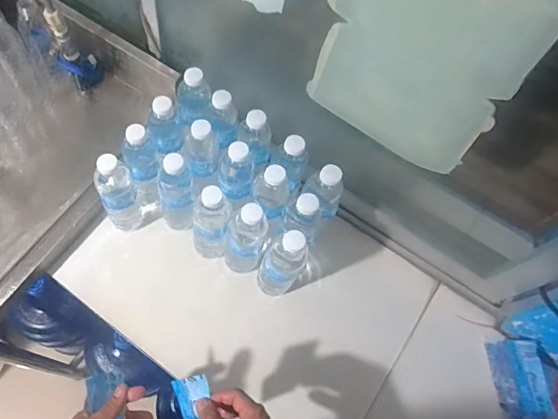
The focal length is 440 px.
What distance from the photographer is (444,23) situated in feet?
1.68

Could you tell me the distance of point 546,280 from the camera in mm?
739

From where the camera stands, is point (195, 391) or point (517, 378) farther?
point (517, 378)

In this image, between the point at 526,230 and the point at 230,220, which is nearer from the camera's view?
the point at 230,220

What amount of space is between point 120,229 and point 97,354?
1.801 ft

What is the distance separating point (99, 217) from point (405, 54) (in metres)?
0.59

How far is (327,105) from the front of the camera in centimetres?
68.6

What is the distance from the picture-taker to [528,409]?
0.79m

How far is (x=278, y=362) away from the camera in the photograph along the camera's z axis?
75.8cm

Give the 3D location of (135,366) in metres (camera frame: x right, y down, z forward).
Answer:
(-0.401, 0.437, 1.163)

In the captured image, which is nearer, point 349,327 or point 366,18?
point 366,18

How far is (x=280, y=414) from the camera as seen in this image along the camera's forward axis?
2.376ft

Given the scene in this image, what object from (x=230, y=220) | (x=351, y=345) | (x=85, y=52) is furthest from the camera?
(x=85, y=52)

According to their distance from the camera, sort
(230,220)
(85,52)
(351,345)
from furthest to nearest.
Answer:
(85,52) → (351,345) → (230,220)

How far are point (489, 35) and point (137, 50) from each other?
23.43 inches

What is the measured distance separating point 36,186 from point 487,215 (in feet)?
2.94

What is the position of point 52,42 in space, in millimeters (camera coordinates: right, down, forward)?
(-416, -306, 760)

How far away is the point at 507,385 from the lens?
80.5 cm

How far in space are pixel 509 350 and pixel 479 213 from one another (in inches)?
10.73

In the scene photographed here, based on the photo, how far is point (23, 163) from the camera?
2.668 feet

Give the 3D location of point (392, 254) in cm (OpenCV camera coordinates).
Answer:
(21.2, 8.9, 89.9)

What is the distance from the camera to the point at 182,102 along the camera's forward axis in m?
0.79

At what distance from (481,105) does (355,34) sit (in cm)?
17.0
